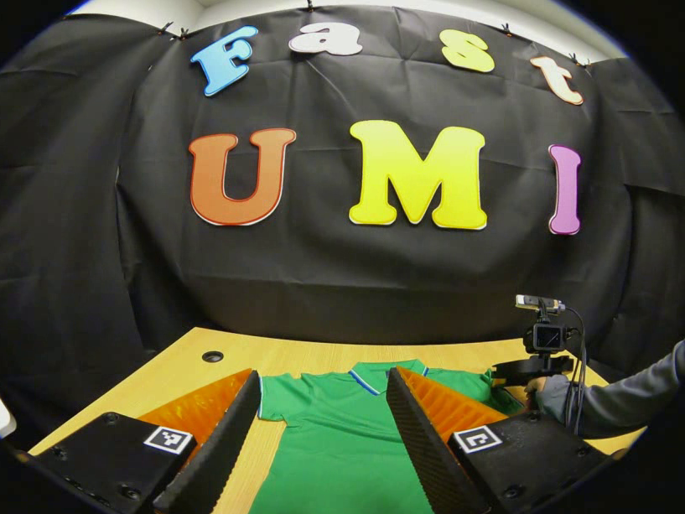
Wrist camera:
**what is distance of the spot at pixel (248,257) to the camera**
roughly 650 millimeters

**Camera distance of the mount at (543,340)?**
roughly 319 millimeters

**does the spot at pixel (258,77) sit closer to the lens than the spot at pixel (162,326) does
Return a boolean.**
true

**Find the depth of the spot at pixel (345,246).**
roughly 629 millimeters

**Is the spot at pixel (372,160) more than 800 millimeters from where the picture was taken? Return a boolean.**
false

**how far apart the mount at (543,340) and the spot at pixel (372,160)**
roughly 558 millimeters

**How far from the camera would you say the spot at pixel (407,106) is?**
roughly 590 millimeters

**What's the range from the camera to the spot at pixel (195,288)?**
roughly 671 millimeters

